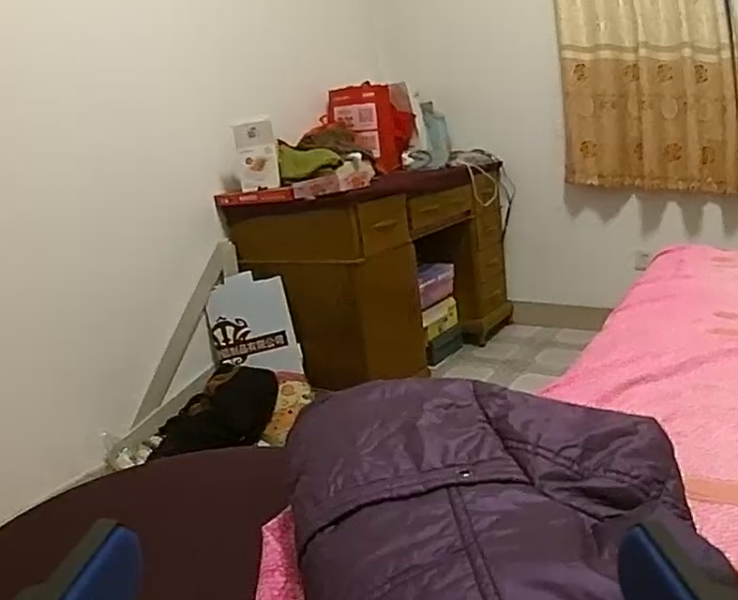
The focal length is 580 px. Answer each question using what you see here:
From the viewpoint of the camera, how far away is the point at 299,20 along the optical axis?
2.050m

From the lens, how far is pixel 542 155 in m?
2.234

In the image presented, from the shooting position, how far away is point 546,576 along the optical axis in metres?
0.233

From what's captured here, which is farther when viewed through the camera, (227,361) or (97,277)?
(227,361)

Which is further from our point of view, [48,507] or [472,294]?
[472,294]

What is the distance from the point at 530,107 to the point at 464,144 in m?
0.339

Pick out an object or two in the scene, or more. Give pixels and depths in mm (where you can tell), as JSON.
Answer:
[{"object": "dark purple quilted jacket", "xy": [485, 567], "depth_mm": 248}, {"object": "curtained window", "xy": [718, 4]}, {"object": "cluttered wooden desk", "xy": [373, 267], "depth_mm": 1637}]

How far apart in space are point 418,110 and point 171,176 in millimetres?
1150

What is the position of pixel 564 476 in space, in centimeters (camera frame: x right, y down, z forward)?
(12.0, 10.6, 32.6)

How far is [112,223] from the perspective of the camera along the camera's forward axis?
150.1 centimetres

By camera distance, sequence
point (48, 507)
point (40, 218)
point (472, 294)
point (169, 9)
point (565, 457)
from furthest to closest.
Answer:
point (472, 294) → point (169, 9) → point (40, 218) → point (48, 507) → point (565, 457)

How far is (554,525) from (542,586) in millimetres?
50

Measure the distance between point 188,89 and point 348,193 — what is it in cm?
64.2

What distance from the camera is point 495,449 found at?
35.4 cm

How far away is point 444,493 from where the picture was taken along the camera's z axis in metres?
0.315

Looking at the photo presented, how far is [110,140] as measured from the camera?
146.6 centimetres

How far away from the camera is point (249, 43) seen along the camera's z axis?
186.2cm

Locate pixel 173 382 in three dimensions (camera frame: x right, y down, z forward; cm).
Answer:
(-59.9, 24.2, 167.5)
